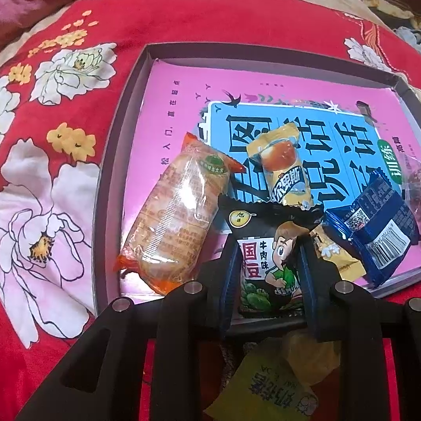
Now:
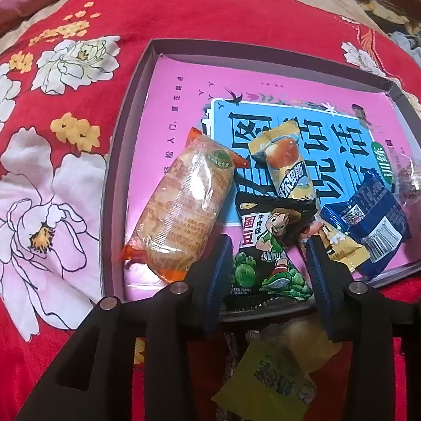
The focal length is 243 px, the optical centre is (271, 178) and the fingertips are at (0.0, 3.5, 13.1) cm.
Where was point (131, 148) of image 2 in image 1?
[126, 156]
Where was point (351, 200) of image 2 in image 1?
[355, 203]
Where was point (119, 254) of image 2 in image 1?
[113, 264]
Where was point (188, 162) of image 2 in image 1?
[180, 169]
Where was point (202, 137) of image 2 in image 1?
[196, 142]
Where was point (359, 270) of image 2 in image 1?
[365, 278]
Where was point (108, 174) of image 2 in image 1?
[100, 183]
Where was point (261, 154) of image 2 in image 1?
[258, 157]
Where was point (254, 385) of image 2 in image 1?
[250, 397]
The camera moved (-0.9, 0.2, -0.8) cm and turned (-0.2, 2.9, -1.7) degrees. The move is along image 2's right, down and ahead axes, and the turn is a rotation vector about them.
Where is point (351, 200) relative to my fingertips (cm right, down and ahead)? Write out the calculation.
Same point in image 1: (355, 203)
Lens distortion: small
Corrected for the turn = (355, 203) rotated by (0.2, -2.9, 1.7) degrees = (341, 204)
Disparity in x = 341 - 351 = -10 px
Pixels from centre = 341 - 271 = 70 px
Depth = (focal length * move right - pixels from centre * move ahead) / disparity = (243 * (-0.9) - 70 * (-0.8)) / (-10) = (-218.7 - (-56)) / (-10) = -162.7 / (-10) = 16.3 cm
Right of the camera ≈ 5.6 cm
Down from the camera ≈ 1.5 cm
Offset = (right, down, depth) - fingertips = (5.6, 1.5, 16.3) - (0.0, 3.5, 13.1) = (5.6, -2.0, 3.2) cm
Between the fingers? no
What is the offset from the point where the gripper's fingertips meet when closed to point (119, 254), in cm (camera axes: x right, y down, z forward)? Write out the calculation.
Same point in image 1: (113, 264)
Lens distortion: too large to triangulate
Estimated depth ≈ 11.2 cm
Right of the camera ≈ -8.5 cm
Down from the camera ≈ 4.2 cm
Offset = (right, down, depth) - fingertips = (-8.5, 4.2, 11.2) - (0.0, 3.5, 13.1) = (-8.5, 0.7, -1.9) cm
Between the fingers? no
